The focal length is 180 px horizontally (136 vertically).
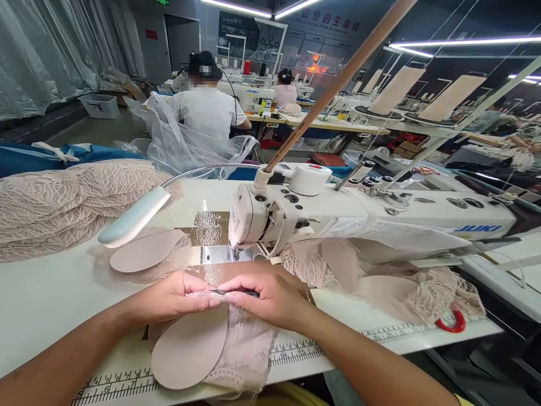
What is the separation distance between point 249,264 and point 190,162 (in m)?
0.377

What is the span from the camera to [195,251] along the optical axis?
0.327m

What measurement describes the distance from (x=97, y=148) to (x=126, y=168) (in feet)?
0.581

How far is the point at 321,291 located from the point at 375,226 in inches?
8.02

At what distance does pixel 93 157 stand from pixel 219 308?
0.542 metres

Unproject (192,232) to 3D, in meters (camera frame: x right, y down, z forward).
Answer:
(-0.168, 0.083, 0.356)

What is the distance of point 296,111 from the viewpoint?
59.57 inches

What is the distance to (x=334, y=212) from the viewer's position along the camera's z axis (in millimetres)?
212

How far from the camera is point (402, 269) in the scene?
400 millimetres

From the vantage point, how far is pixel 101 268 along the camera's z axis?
246 millimetres

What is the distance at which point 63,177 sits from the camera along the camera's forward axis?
27.3 centimetres

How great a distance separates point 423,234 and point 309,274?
0.628 feet

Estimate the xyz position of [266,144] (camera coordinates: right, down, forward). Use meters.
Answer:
(-0.064, -1.033, 2.368)

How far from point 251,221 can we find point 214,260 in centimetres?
20.7

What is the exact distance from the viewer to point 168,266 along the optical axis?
28.2 cm

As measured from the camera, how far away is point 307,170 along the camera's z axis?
204 mm

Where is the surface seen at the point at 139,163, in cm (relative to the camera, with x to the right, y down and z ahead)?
(-29.7, -11.8, 35.7)

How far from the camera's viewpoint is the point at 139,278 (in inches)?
10.03
